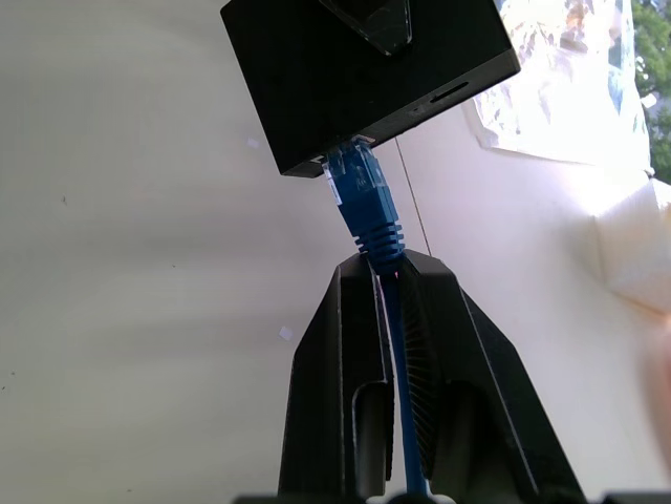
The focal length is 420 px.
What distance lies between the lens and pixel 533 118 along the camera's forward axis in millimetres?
399

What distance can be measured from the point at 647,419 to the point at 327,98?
0.392m

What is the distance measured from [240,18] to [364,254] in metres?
0.070

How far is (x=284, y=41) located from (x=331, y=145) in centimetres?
2.8

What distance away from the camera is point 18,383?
134 mm

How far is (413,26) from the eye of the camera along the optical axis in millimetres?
85

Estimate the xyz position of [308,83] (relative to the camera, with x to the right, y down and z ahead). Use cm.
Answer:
(-0.5, -3.9, 9.6)

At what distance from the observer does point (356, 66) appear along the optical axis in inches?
3.57

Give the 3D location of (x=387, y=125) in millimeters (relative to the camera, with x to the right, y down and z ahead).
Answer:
(13, -29, 95)

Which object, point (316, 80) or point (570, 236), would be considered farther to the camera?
point (570, 236)

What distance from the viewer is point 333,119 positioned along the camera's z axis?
94 mm

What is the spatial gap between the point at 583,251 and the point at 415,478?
38.6cm

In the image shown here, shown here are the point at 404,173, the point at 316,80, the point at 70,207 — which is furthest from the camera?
the point at 404,173

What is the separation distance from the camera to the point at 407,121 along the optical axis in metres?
0.095

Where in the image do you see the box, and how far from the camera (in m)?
[356, 75], 0.091 m

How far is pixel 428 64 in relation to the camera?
3.35 inches

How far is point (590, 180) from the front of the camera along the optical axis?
0.433 metres

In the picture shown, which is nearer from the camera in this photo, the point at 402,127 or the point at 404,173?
the point at 402,127
